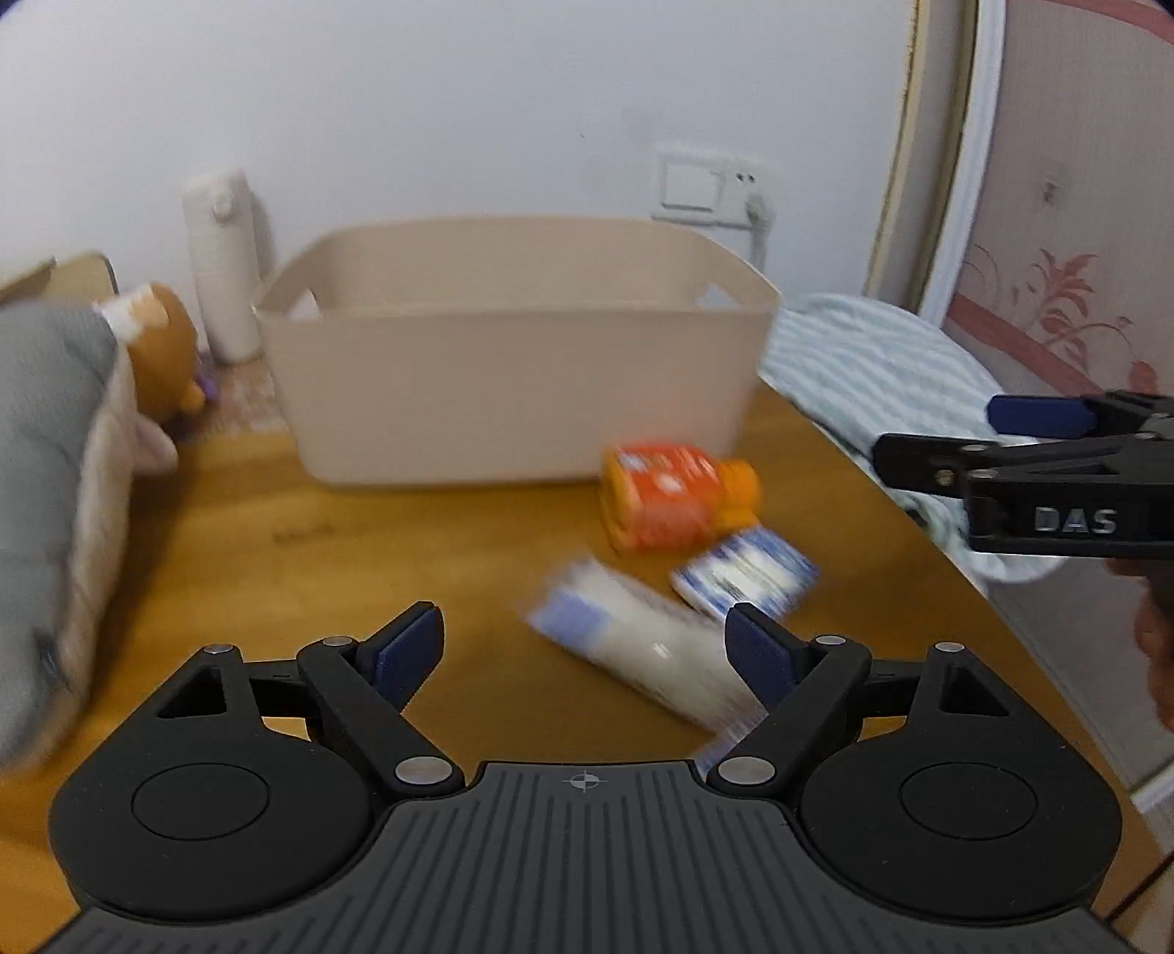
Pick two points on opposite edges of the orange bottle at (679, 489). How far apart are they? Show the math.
Actual size ≈ 5.7 cm
Edge pixels: (679, 445), (681, 547)
Size in pixels = √((681 − 679)² + (547 − 445)²) = 102 px
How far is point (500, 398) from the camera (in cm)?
27.2
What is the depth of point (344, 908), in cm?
3.6
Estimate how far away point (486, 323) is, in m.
0.239
